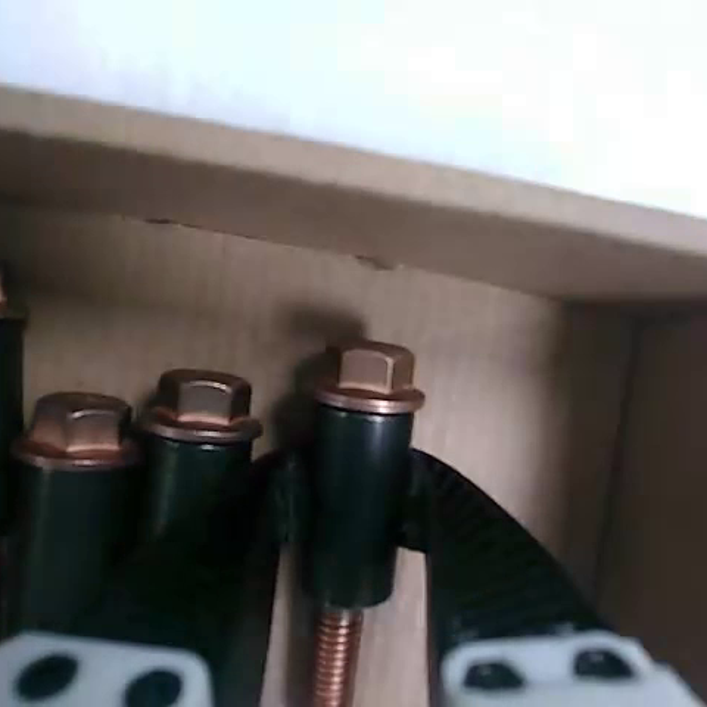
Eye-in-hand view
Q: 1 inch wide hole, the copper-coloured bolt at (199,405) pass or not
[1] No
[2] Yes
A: [2]
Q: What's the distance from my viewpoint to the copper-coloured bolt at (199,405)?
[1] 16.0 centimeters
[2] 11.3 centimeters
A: [2]
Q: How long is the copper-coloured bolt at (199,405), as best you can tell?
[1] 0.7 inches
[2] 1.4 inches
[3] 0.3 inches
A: [1]
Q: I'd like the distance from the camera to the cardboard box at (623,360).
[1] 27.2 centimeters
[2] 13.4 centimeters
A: [2]
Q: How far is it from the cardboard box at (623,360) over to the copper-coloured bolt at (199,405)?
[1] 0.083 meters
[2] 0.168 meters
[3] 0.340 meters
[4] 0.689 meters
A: [1]
